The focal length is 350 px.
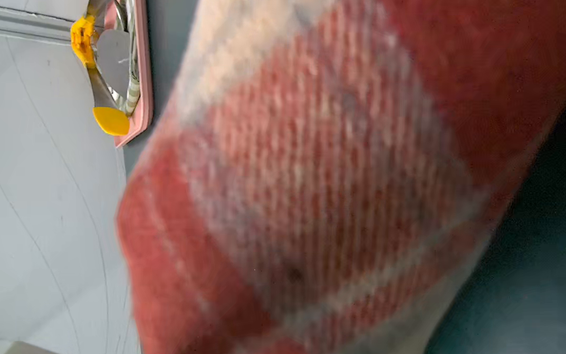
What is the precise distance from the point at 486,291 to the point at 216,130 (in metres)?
0.09

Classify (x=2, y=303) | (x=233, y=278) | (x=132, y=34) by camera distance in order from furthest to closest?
(x=2, y=303) > (x=132, y=34) > (x=233, y=278)

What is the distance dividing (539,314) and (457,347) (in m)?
0.03

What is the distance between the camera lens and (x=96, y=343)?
27.70 inches

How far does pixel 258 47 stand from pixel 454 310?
0.317 ft

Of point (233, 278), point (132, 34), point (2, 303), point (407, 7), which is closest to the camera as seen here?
point (407, 7)

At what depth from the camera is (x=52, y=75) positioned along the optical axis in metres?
0.73

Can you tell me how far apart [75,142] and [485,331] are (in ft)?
2.57

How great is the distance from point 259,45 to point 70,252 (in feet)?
2.51

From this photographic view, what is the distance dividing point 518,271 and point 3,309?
0.80m

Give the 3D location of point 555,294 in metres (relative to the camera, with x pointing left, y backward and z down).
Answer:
(-0.071, -0.082, 0.028)

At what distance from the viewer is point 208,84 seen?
7.2cm

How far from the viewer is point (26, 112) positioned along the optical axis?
70.4cm

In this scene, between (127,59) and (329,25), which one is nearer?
(329,25)

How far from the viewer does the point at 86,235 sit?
71.9 centimetres

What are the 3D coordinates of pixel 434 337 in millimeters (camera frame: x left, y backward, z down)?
(-54, -115, 53)

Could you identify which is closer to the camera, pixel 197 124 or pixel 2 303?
pixel 197 124

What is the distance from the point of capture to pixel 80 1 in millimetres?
743

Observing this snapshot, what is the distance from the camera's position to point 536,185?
0.09 metres

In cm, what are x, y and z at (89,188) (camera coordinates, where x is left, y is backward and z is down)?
(36.6, -73.3, 2.4)

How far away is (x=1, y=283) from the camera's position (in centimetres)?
65.5

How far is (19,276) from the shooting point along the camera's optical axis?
0.67m

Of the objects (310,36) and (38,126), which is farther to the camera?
(38,126)
